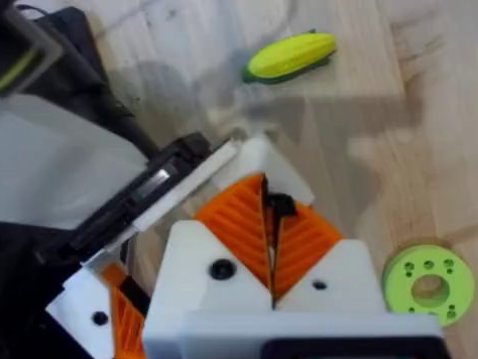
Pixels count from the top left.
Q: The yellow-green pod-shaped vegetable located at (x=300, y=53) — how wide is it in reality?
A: I'd estimate 1.3 inches.
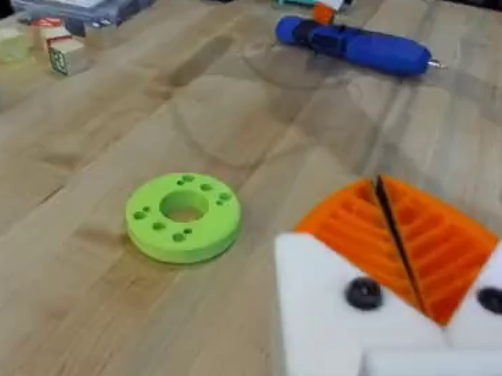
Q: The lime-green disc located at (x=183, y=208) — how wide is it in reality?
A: I'd estimate 3.4 inches.
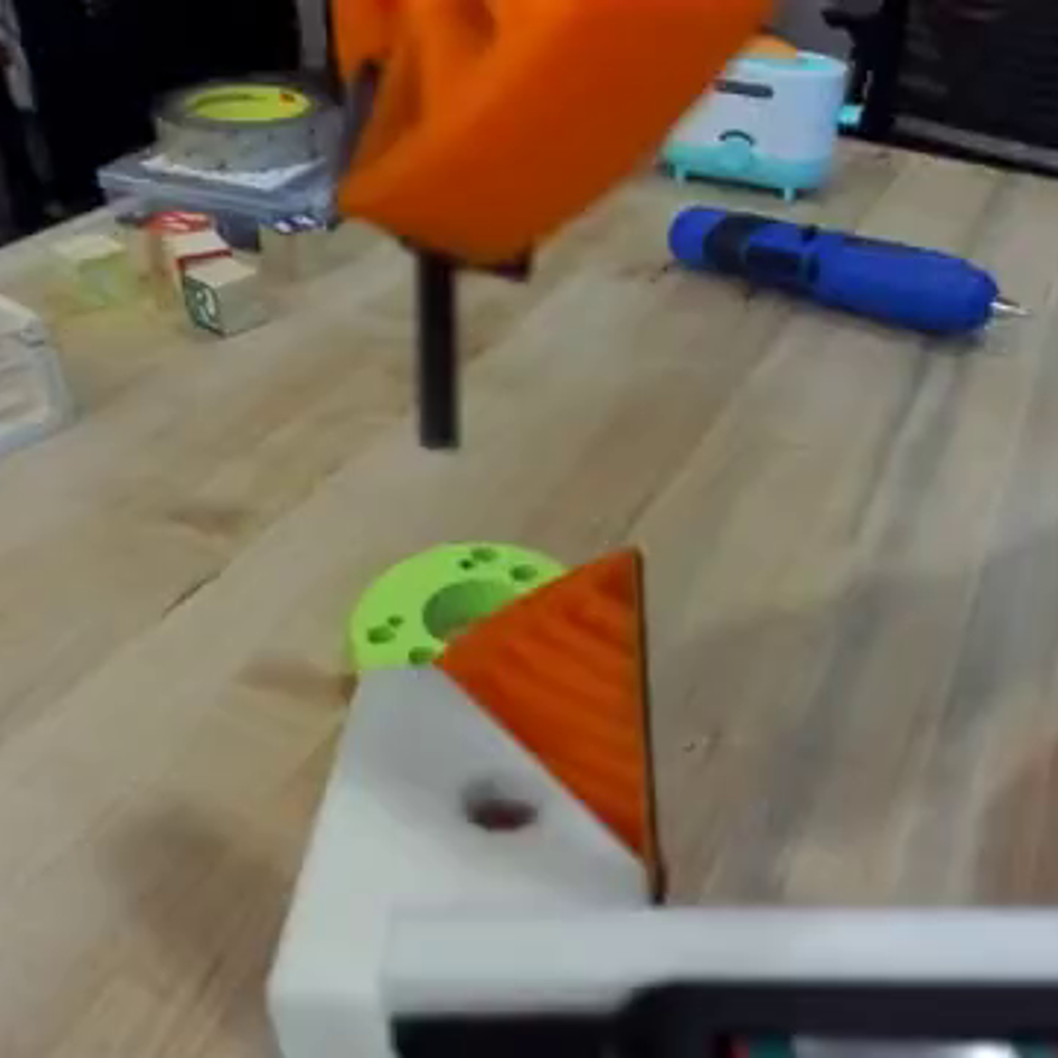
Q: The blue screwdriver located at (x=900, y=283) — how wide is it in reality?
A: I'd estimate 1.7 inches.
